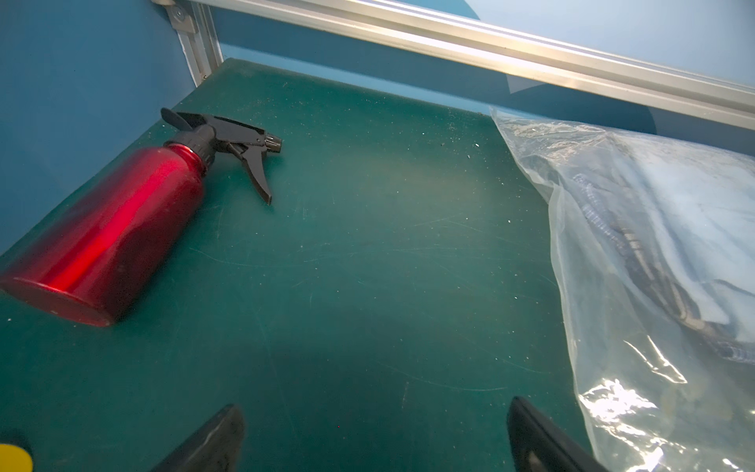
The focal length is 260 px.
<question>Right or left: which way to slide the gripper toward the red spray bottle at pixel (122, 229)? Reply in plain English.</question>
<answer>To line up with the red spray bottle at pixel (122, 229), the gripper must shift left.</answer>
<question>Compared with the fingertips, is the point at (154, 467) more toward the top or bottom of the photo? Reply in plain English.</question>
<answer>The point at (154, 467) is closer to the bottom edge than the fingertips.</answer>
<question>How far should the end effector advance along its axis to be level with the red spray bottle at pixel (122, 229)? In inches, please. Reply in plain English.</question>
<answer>The remaining forward travel before the fingers are even with the red spray bottle at pixel (122, 229) is 3 in.</answer>
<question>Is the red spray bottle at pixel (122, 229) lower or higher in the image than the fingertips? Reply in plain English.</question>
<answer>In the image, the red spray bottle at pixel (122, 229) appears higher than the fingertips.</answer>
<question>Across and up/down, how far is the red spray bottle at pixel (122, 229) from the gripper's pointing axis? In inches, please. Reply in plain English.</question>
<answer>The sideways and vertical offset from the gripper's axis to the red spray bottle at pixel (122, 229) is 6 in left and 1 in up.</answer>
